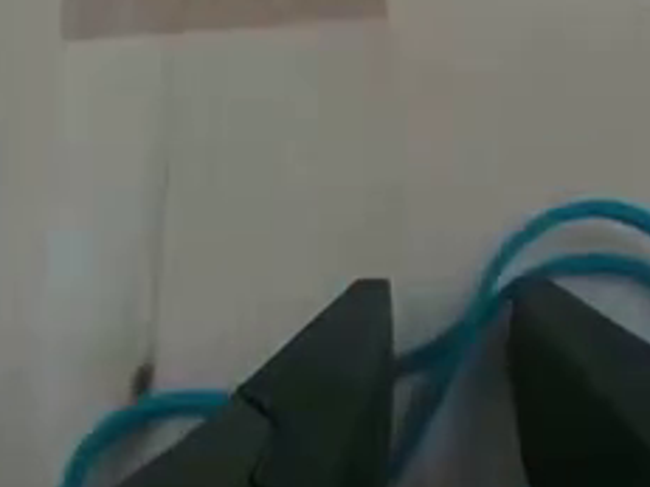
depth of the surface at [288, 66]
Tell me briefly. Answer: I'd say 0.126 m.
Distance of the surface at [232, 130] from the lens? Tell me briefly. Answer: 0.124 m or so.
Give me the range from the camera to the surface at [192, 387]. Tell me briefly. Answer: Estimated at 0.114 m.
